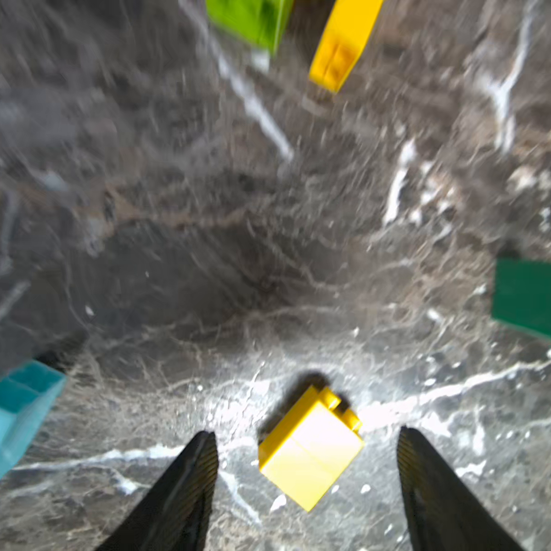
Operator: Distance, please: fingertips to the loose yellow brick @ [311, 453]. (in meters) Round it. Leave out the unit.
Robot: 0.05
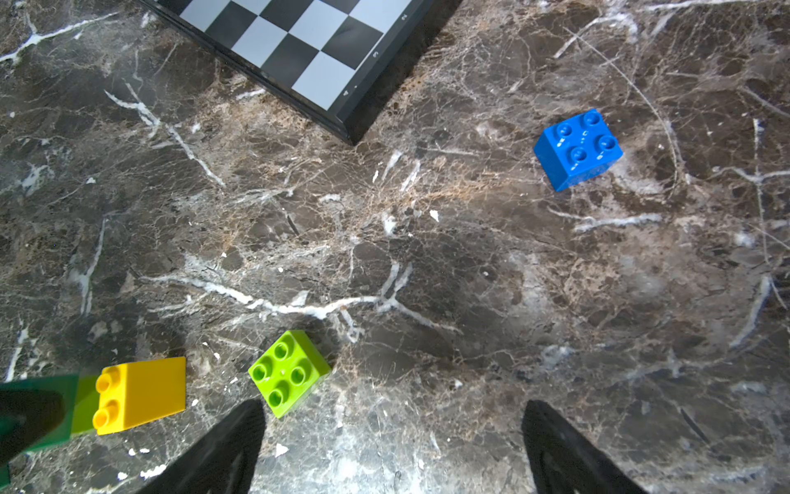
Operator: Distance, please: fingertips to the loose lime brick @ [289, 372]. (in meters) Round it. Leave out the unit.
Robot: 0.08
